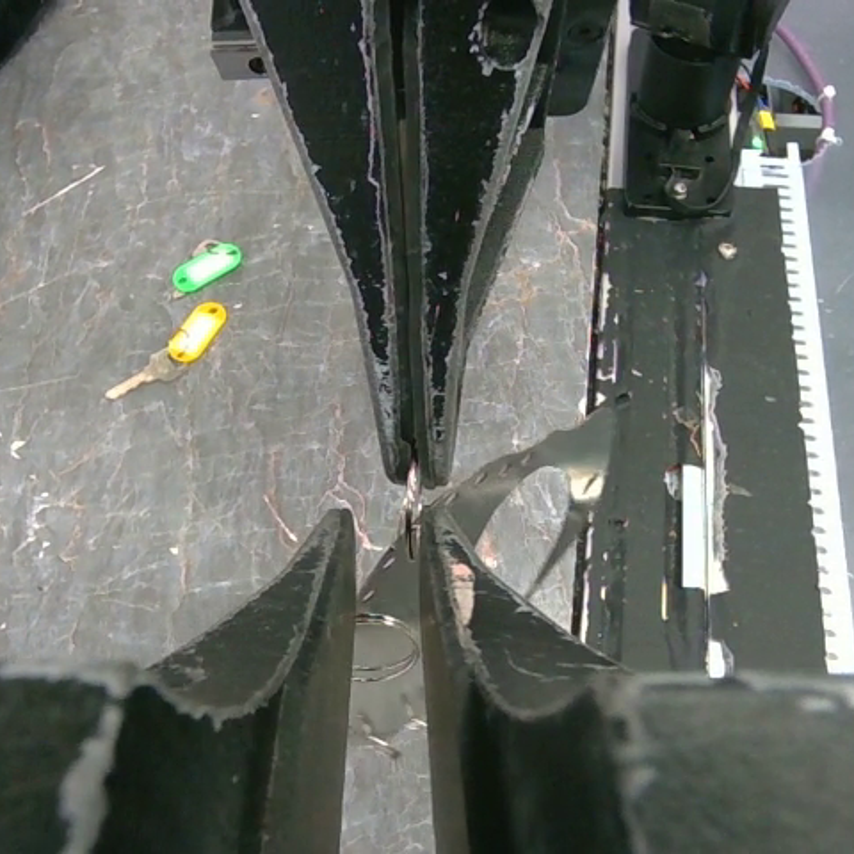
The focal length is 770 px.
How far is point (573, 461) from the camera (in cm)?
41.3
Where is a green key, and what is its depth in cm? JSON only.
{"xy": [217, 258], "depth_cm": 51.6}
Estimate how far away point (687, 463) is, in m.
0.415
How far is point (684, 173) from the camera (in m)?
0.510
